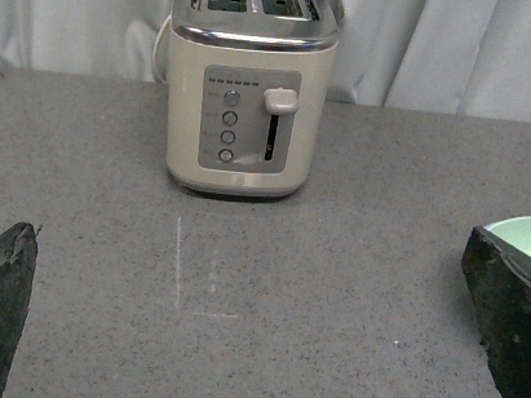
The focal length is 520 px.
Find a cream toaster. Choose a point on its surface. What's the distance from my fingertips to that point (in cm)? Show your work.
Where the fingertips would meet: pixel (249, 240), depth ~ 10.2 cm
Cream toaster: pixel (253, 30), depth ~ 43.8 cm
Forward = object depth - fingertip depth = 43.8 - 10.2 = 33.6 cm
Right of the fingertips ~ 3.8 cm
Down from the fingertips ~ -11.7 cm
Total distance = sqrt(forward**2 + right**2 + down**2) = sqrt(33.6**2 + 3.8**2 + (-11.7)**2) = 35.8 cm
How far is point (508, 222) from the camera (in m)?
0.44
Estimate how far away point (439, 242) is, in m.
0.50
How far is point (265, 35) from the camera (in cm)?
43.1
